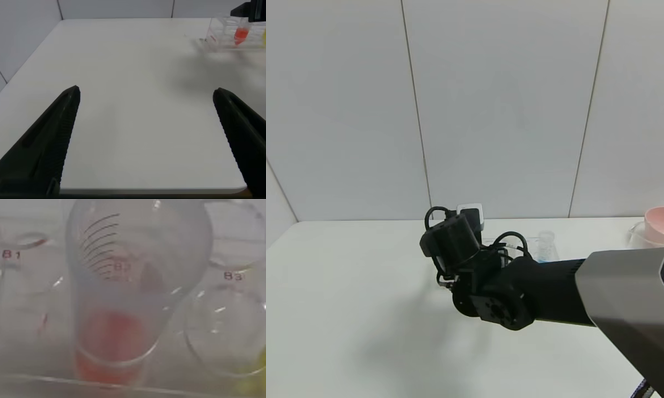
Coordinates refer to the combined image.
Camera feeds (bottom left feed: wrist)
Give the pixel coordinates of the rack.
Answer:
(24, 207)

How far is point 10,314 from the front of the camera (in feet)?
0.643

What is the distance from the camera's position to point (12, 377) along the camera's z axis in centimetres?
19.1

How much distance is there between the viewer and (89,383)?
0.193m

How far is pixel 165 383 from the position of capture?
197 mm
